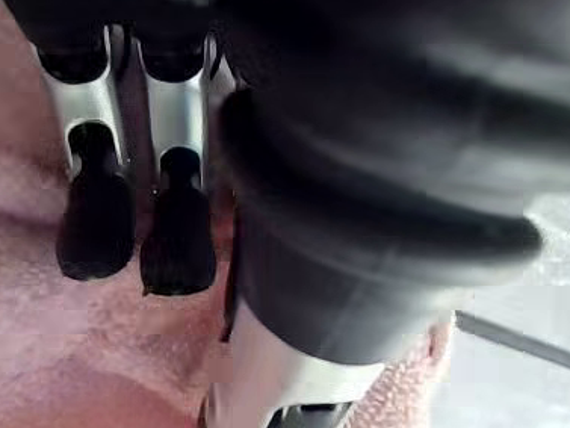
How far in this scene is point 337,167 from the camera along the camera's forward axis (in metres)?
0.061

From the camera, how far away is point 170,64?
0.317ft

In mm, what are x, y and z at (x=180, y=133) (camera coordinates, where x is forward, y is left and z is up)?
(109, 25, 19)

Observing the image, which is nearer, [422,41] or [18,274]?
[422,41]

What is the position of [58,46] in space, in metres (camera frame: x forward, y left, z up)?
(0.085, 0.043, 0.032)

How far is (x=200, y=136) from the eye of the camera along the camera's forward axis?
110 millimetres

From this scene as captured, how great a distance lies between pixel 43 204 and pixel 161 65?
0.125ft

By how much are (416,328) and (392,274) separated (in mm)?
14

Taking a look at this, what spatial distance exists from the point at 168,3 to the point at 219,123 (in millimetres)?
24

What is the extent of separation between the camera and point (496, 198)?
0.063 metres

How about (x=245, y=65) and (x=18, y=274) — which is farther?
(x=18, y=274)

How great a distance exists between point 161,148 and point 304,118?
61mm

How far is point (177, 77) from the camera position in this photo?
10.1 cm

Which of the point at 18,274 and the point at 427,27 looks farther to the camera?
the point at 18,274

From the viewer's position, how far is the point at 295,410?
0.079 m

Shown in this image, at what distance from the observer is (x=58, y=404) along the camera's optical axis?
3.68 inches

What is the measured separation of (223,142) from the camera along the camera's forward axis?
0.068 meters

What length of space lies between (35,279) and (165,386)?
0.040 m

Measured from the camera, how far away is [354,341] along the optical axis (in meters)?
0.073

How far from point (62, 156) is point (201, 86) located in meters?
0.034

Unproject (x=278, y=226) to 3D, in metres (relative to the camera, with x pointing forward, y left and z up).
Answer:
(0.064, 0.001, -0.002)
